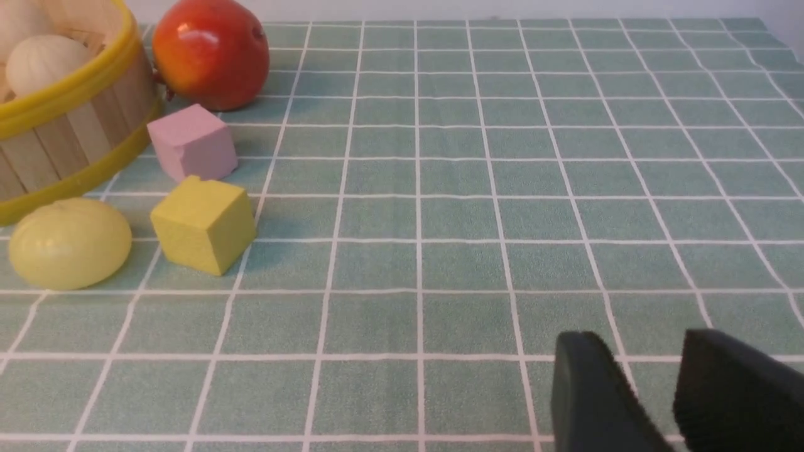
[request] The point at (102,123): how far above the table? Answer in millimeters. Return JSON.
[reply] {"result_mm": 37}
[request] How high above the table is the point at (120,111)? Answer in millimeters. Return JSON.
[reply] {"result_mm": 36}
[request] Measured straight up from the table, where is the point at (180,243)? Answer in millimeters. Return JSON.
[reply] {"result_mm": 19}
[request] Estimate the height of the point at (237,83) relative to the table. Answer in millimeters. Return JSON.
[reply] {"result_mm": 31}
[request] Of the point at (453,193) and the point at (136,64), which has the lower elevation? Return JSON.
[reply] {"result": "point at (453,193)"}
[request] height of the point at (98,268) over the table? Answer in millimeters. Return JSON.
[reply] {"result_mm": 17}
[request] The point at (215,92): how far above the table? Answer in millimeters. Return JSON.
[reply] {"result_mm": 27}
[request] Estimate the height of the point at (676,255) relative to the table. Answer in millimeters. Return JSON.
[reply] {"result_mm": 0}
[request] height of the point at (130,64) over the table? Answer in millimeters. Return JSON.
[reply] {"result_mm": 56}
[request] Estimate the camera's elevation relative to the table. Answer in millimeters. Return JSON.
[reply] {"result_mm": 230}
